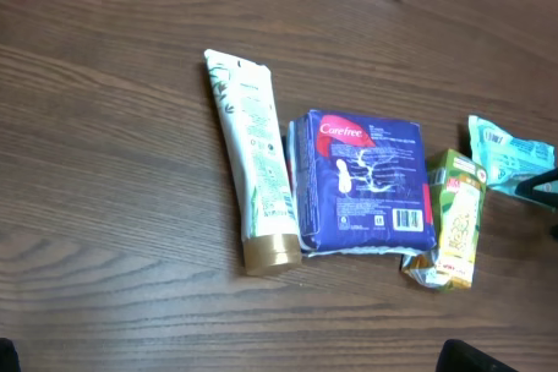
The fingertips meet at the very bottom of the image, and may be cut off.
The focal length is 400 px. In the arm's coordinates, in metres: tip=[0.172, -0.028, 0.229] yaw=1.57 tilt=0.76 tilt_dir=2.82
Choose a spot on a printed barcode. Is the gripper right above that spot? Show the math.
Printed barcode: pixel (408, 218)
Spot straight below the gripper: (133, 334)
Gap right in the picture ≈ 0.227 m
Gap up in the picture ≈ 0.100 m
Picture right, in the arm's axes = (cos(yaw), sin(yaw)) = (cos(1.57), sin(1.57)) = (0.001, 1.000)
Picture up, in the arm's axes = (-sin(yaw), cos(yaw)) = (-1.000, 0.001)
Move = gap right * picture right + gap up * picture up = 0.227 * (0.001, 1.000) + 0.100 * (-1.000, 0.001) = (-0.100, 0.227) m
Goal = tip + move = (0.172, -0.028) + (-0.100, 0.227) = (0.072, 0.199) m
Length of the move = sqrt((-0.100)^2 + 0.227^2) = 0.248 m
Lined up (within 0.02 m)? 0.248 >= 0.02, so no
